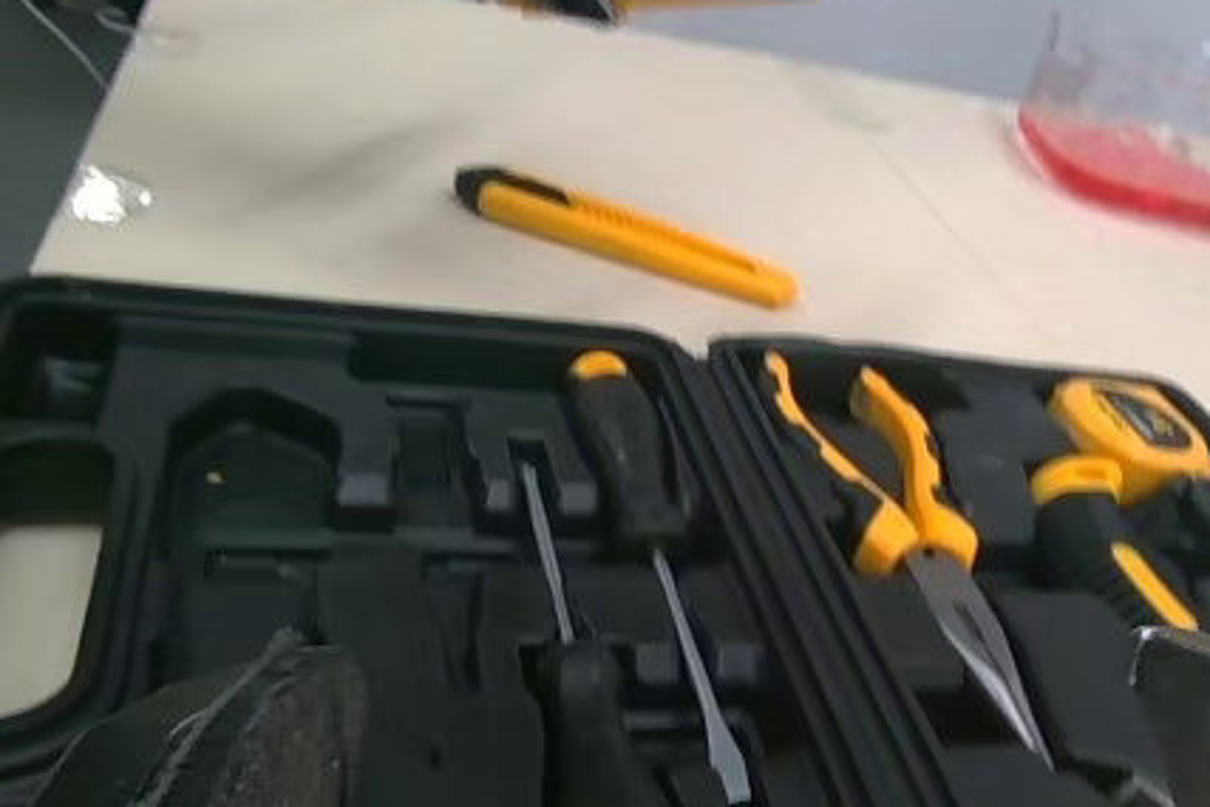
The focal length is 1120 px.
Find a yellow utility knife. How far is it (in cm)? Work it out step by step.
Location: (627, 236)
Edges: (458, 183), (799, 291)
Span in the image = √((799 − 458)² + (291 − 183)²) = 358 px
Actual span ≈ 14.6 cm
Distance from the camera = focal length × actual span / span in the image = 1120 × 14.6 / 358 = 45.7 cm
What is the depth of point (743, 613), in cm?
26.3
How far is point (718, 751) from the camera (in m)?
0.23
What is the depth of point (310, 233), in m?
0.41
